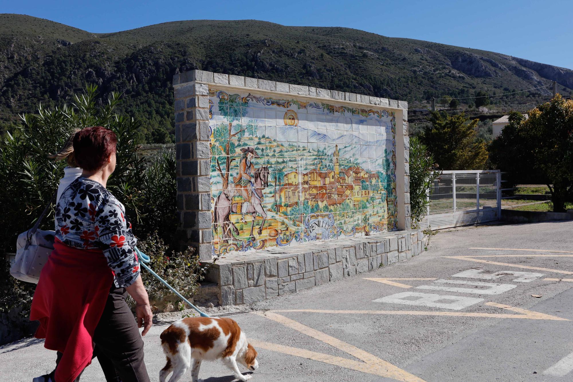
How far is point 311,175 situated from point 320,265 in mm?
1693

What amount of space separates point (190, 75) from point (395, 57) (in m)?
64.9

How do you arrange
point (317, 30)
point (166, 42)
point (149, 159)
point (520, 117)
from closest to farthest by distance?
point (149, 159), point (520, 117), point (166, 42), point (317, 30)

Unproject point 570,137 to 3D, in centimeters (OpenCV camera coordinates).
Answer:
(1056, -198, 1762)

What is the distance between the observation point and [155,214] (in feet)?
22.4

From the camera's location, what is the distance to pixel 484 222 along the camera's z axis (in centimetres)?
1719

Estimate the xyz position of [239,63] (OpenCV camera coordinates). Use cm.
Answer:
(-514, -1378, 5141)

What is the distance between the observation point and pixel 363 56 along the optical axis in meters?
62.1

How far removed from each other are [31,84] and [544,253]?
138 feet

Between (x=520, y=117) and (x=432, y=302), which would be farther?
(x=520, y=117)

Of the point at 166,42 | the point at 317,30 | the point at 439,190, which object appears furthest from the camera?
the point at 317,30

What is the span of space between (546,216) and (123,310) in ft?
59.5

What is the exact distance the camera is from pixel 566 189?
58.5 feet

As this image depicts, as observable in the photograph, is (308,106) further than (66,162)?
Yes

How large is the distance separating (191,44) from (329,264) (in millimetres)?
52887

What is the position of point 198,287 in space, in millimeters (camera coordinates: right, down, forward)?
(-1152, 1274, 6242)

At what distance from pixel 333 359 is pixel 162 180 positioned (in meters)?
4.31

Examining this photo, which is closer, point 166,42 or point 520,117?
point 520,117

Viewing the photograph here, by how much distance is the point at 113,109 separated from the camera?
22.1ft

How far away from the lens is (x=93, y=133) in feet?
8.59

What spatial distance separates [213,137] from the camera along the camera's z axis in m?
6.95

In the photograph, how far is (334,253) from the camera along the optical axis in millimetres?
7969

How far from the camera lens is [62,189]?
3188mm
